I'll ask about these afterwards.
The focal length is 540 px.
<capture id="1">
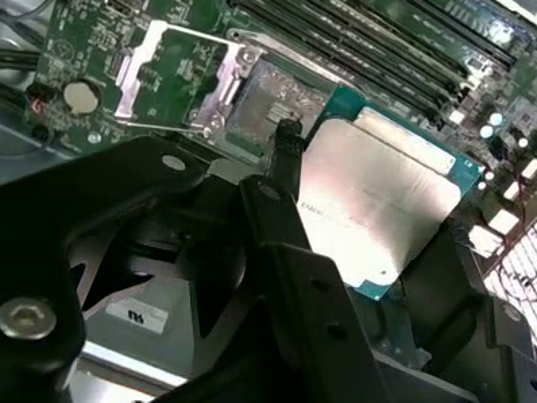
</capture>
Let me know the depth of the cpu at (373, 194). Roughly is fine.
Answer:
14 centimetres from the camera.
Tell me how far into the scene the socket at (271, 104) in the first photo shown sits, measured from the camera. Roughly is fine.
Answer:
The depth is 33 centimetres.
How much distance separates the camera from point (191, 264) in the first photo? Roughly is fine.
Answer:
Its depth is about 11 centimetres.
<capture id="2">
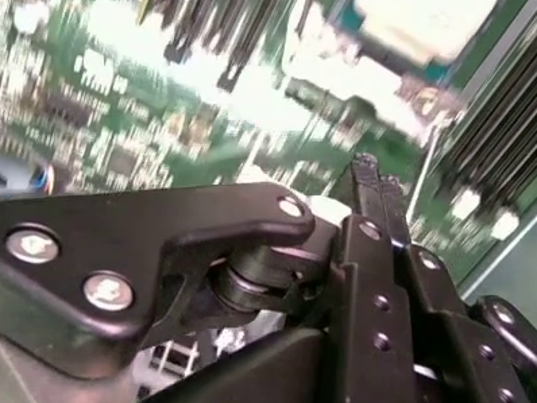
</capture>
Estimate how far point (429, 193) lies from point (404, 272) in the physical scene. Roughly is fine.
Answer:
They're about 12 centimetres apart.
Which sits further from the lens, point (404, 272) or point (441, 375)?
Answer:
The farther one is point (404, 272).
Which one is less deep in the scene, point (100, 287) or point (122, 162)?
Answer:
Should be point (100, 287).
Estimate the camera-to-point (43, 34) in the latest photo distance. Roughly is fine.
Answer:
Depth: 21 centimetres.
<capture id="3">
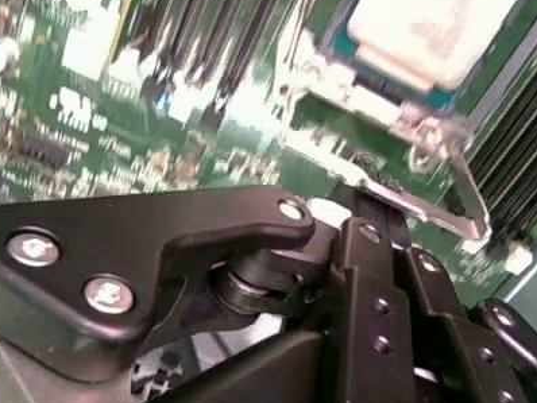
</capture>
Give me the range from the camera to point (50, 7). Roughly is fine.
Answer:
About 19 centimetres.
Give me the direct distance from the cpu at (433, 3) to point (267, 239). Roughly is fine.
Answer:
approx 10 centimetres
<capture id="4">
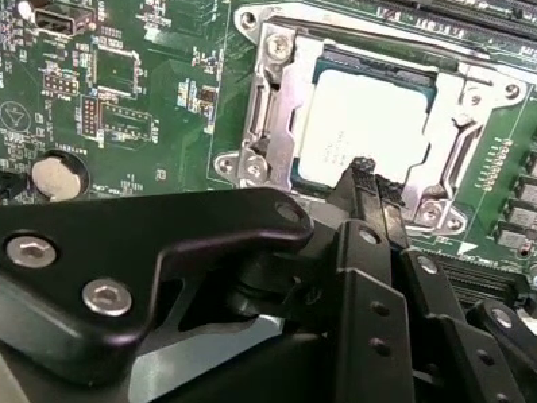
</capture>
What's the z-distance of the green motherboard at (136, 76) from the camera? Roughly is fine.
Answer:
About 20 centimetres from the camera.
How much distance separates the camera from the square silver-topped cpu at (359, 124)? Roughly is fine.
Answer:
It's about 19 centimetres away.
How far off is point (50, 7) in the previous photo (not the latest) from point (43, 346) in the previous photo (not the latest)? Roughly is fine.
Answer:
Looks like 15 centimetres.
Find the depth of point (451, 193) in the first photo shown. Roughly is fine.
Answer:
I'd say 14 centimetres.
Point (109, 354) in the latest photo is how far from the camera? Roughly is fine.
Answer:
Point (109, 354) in the latest photo sits about 7 centimetres away.
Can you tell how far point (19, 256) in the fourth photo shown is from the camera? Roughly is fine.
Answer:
Approximately 7 centimetres.
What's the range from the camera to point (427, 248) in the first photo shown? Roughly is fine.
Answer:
Looks like 15 centimetres.
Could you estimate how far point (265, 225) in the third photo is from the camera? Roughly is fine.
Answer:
It's roughly 10 centimetres from the lens.
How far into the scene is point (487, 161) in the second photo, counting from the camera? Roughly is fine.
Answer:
About 21 centimetres from the camera.
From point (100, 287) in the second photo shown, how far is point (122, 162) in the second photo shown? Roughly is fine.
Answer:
About 17 centimetres apart.
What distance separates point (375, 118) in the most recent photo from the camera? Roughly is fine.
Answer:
Estimated at 19 centimetres.
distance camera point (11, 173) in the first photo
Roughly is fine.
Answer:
I'd estimate 32 centimetres.
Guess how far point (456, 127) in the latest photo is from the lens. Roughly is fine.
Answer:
Around 19 centimetres.
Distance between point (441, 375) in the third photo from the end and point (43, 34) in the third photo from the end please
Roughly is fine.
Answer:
My estimate is 19 centimetres.
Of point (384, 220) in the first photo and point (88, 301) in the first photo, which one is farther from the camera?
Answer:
That would be point (384, 220) in the first photo.
